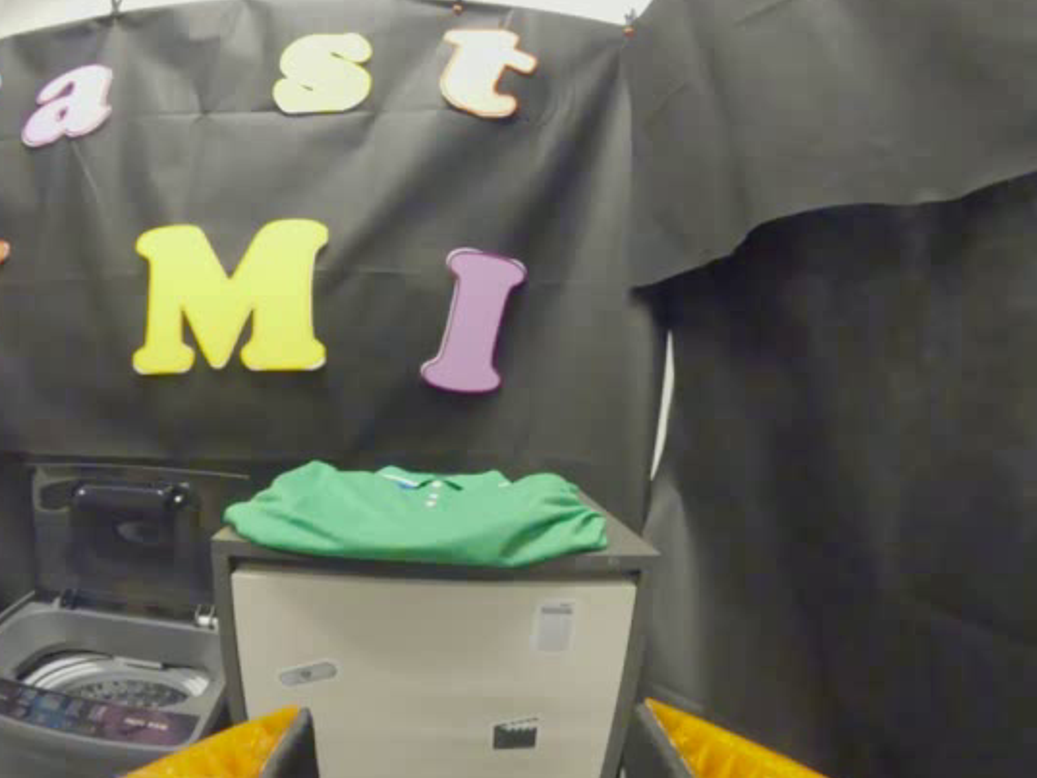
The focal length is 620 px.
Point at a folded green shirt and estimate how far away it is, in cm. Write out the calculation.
Position in the image: (416, 516)
Edge pixels: (229, 506), (607, 524)
Apparent size = √((607 - 229)² + (524 - 506)²) = 378 px
Physical size ≈ 34.4 cm
Distance = focal length × physical size / apparent size = 620 × 34.4 / 378 = 56.4 cm
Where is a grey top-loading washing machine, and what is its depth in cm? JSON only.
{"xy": [84, 701], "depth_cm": 56.2}
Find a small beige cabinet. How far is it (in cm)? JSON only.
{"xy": [429, 755], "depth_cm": 54.8}
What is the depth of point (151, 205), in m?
0.934
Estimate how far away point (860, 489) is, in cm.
64.1
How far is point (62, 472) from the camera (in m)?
1.001
